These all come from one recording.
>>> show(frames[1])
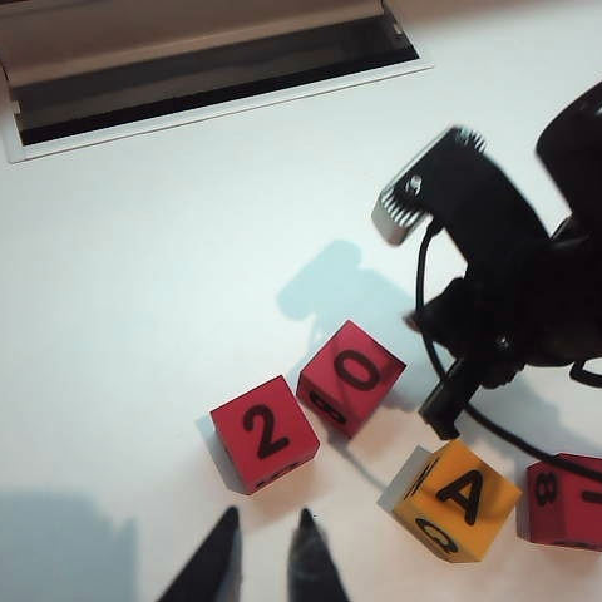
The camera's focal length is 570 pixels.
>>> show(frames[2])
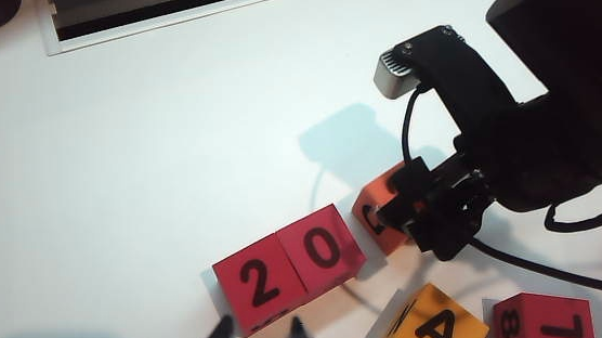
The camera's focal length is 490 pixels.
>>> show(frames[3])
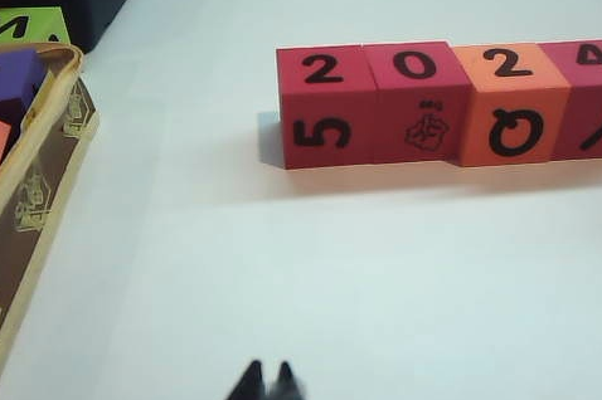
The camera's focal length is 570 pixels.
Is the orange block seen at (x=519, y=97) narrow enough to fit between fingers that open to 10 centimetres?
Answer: Yes
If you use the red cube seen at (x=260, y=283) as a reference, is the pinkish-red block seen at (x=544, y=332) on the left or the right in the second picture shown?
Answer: Right
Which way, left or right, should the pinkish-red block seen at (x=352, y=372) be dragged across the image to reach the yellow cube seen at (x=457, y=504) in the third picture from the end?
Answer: Right
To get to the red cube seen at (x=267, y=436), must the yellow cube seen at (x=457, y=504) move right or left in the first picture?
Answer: Left
